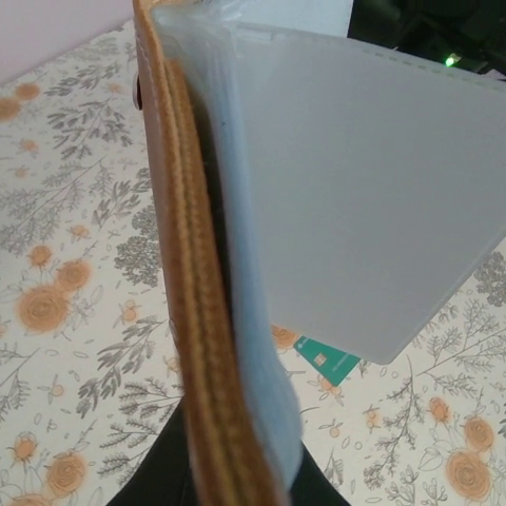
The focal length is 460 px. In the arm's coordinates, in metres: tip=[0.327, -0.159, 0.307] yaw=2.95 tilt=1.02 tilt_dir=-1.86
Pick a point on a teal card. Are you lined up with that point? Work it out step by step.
Teal card: at (332, 363)
Spot straight below the gripper: below the picture
Error right in the picture ≈ 0.142 m
Error up in the picture ≈ 0.121 m
Picture right, in the arm's axes = (cos(yaw), sin(yaw)) = (cos(2.95), sin(2.95)) = (-0.982, 0.190)
Picture up, in the arm's axes = (-sin(yaw), cos(yaw)) = (-0.190, -0.982)
Move = error right * picture right + error up * picture up = 0.142 * (-0.982, 0.190) + 0.121 * (-0.190, -0.982) = (-0.162, -0.092) m
New position = tip + move = (0.327, -0.159) + (-0.162, -0.092) = (0.165, -0.251) m
Distance to move = sqrt((-0.162)^2 + (-0.092)^2) = 0.186 m
Lined up (within 0.02 m)? 0.186 >= 0.02, so no
